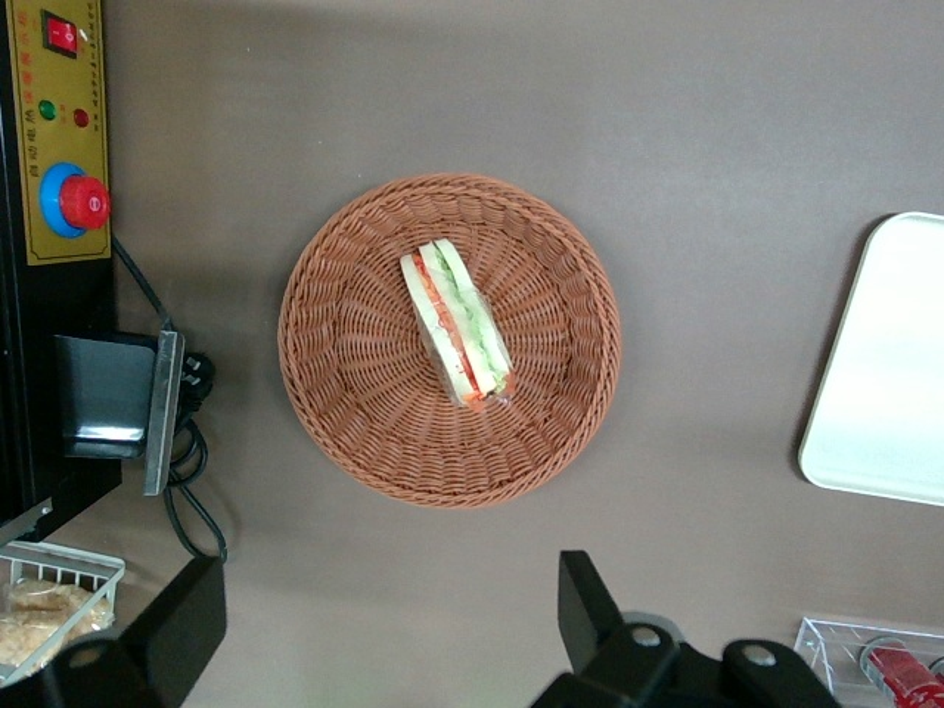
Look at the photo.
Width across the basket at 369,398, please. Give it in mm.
294 mm

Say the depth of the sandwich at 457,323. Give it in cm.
44.4 cm

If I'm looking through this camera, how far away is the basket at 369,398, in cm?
55.0 cm

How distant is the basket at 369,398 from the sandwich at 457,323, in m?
0.152 m

